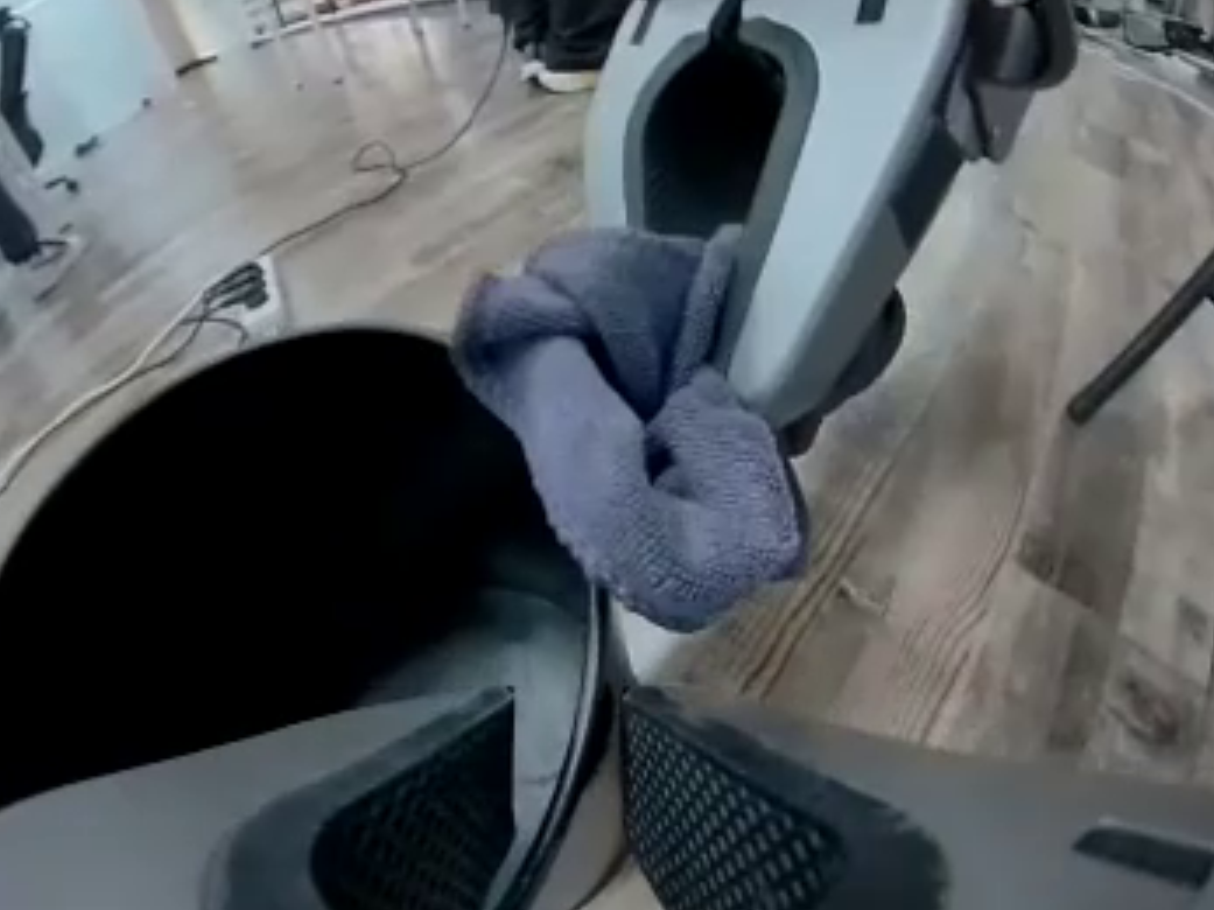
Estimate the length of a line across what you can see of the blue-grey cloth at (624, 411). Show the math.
Physical size ≈ 7.7 cm
Opposite edges: (578, 233), (680, 629)
Size in pixels = sqrt((680 - 578)^2 + (629 - 233)^2) = 409 px
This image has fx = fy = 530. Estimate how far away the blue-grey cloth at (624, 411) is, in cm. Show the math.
Depth = focal length * physical size / size in pixels = 530 * 7.7 / 409 = 10.0 cm
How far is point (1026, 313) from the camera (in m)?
0.460
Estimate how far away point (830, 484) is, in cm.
38.7
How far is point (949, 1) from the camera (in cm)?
6.5
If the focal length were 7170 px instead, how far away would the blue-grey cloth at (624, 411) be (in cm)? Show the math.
Depth = focal length * physical size / size in pixels = 7170 * 7.7 / 409 = 135.0 cm
